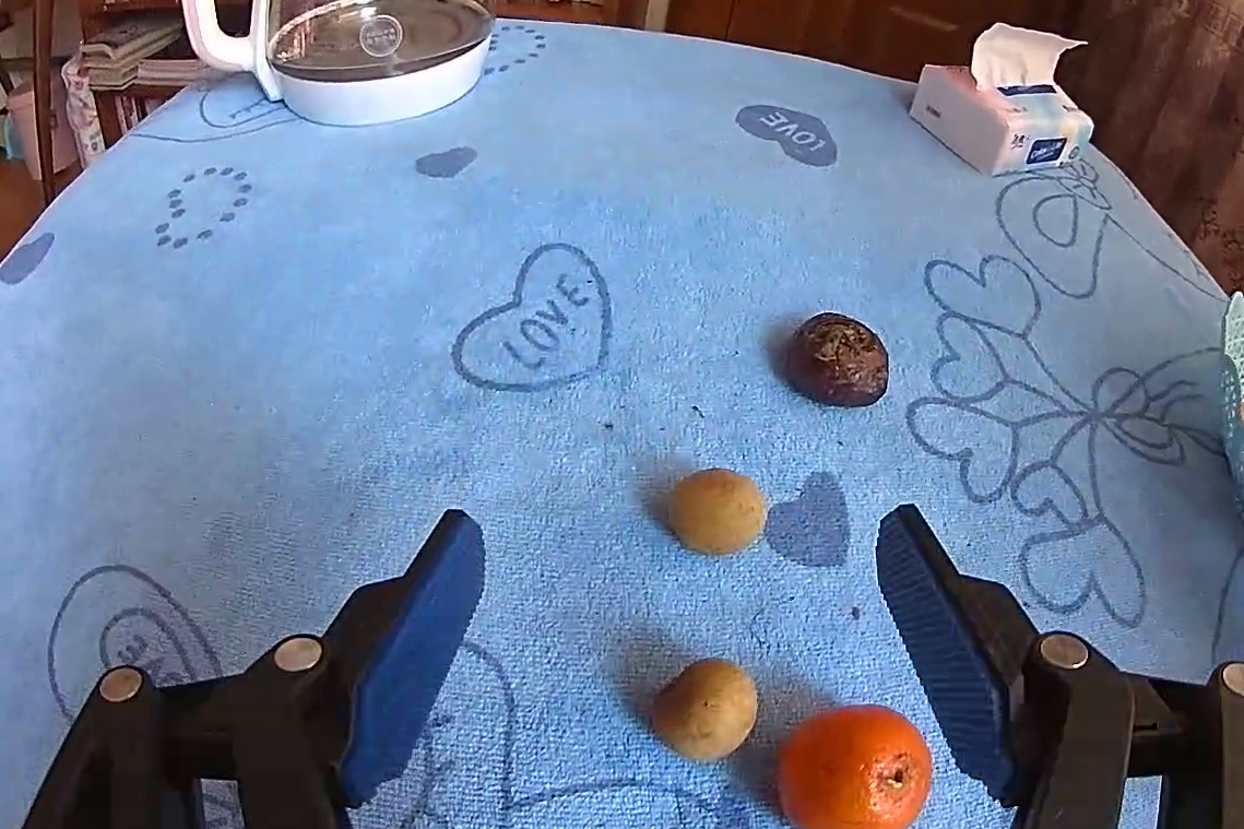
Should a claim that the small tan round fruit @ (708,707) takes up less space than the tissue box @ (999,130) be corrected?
no

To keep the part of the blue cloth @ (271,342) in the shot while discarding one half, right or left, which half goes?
right

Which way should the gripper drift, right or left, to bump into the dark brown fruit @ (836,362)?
right

